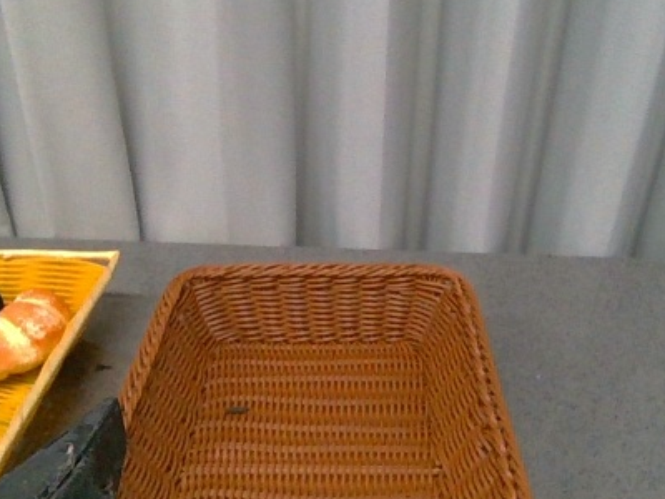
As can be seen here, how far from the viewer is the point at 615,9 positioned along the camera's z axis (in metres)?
0.613

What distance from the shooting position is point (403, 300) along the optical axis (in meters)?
0.552

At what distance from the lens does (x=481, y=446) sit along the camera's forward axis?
15.68 inches

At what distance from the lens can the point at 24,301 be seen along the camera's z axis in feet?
1.718

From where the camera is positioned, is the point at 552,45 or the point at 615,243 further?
the point at 615,243

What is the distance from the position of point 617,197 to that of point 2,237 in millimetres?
673

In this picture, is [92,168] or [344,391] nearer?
[344,391]

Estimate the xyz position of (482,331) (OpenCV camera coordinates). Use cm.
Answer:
(10.8, 5.9, 47.4)

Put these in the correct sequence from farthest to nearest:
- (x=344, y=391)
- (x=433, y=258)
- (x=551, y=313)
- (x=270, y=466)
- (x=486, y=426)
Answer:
(x=433, y=258), (x=551, y=313), (x=344, y=391), (x=270, y=466), (x=486, y=426)

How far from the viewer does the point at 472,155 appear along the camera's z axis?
27.11 inches

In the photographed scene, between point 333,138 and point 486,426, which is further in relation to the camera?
point 333,138

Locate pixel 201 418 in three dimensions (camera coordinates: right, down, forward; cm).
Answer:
(-9.4, 12.2, 47.4)

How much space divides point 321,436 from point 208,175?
0.335m

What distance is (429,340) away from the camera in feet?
1.761

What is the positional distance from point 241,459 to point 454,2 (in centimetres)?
46.0

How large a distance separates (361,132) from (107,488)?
605 mm

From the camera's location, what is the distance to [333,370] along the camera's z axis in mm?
523

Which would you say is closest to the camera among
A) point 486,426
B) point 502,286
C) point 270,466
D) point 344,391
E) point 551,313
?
point 486,426

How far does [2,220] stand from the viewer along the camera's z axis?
2.433ft

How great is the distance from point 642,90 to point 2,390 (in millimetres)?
621

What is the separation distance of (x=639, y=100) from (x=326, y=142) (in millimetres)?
307

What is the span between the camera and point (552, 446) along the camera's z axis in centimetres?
47.0

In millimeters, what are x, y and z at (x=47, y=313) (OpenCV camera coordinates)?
(-224, 50, 517)
